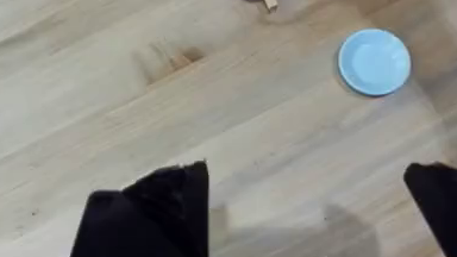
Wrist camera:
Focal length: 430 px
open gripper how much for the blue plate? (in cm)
roughly 7.9 centimetres
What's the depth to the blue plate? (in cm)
roughly 49.4 centimetres
